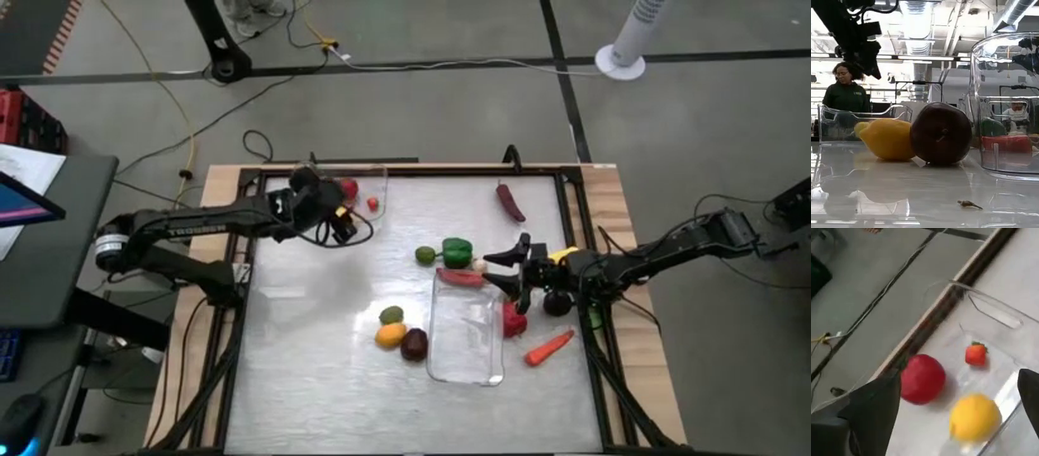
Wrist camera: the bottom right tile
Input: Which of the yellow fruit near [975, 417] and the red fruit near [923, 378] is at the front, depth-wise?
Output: the yellow fruit
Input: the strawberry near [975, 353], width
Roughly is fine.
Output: about 3cm
